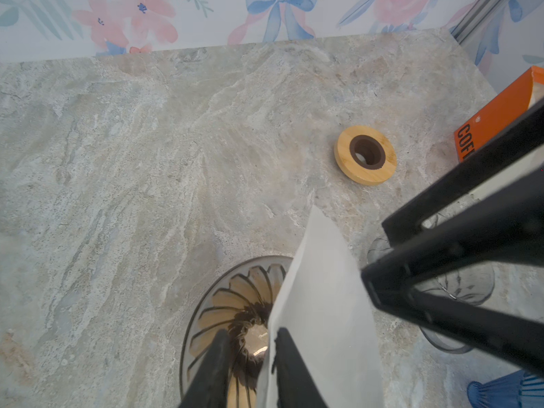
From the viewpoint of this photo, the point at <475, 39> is 0.629 m away.
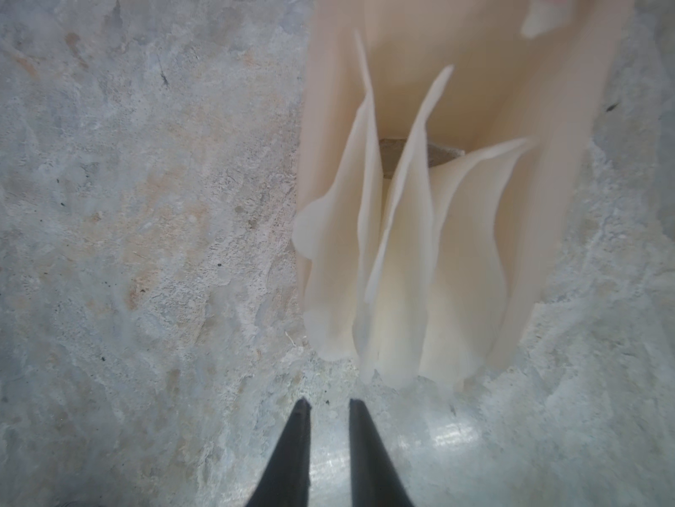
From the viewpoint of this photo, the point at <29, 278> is 0.211 m away.
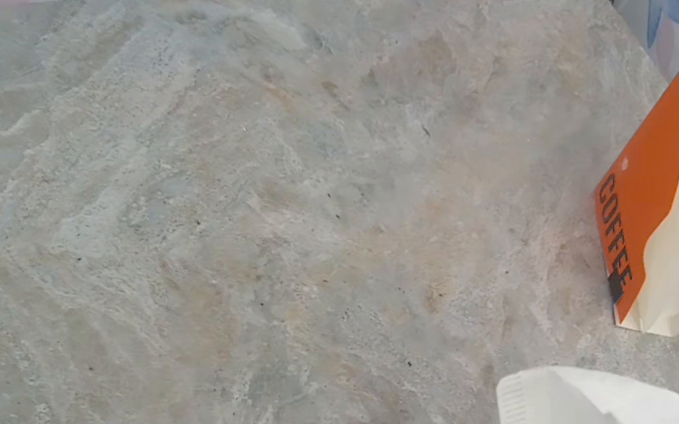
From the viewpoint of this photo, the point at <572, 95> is 0.568 m away.
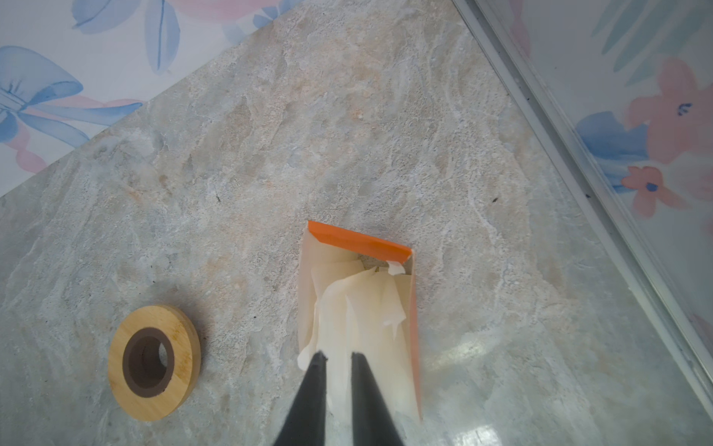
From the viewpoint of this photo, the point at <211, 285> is 0.268 m away.
